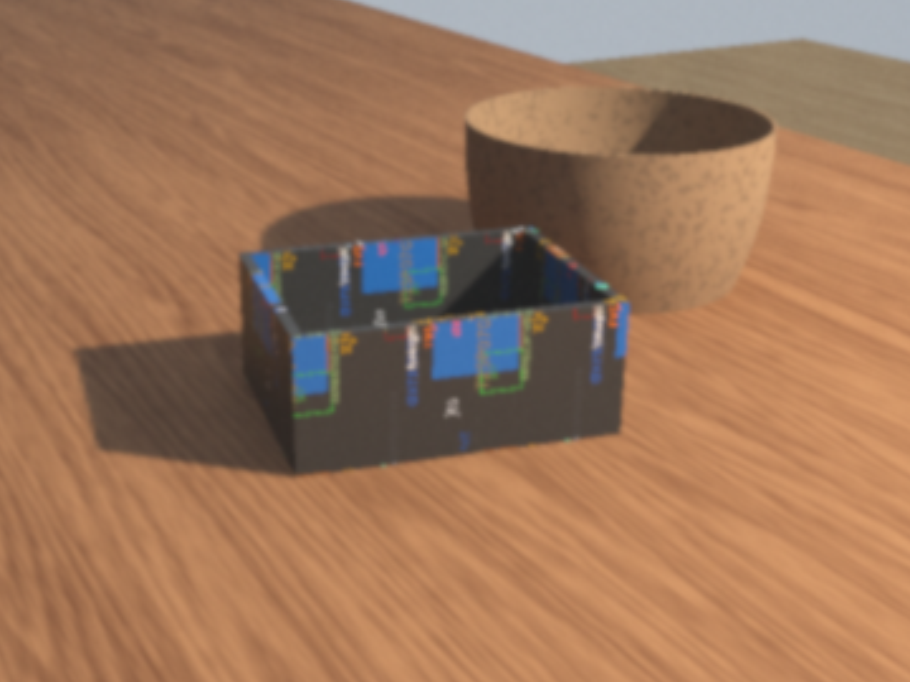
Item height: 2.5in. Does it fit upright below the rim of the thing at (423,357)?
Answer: no
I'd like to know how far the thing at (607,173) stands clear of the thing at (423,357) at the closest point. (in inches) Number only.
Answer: 1.1
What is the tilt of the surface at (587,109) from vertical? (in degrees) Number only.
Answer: 1
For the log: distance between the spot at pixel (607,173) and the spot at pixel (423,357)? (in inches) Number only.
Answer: 5.3
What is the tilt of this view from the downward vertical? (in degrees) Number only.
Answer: 68
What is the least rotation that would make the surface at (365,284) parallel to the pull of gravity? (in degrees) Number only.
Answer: 0
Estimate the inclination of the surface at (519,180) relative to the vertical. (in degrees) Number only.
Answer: 2
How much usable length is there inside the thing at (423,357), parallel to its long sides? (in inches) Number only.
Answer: 3.8
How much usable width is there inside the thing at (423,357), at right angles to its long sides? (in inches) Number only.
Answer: 2.9
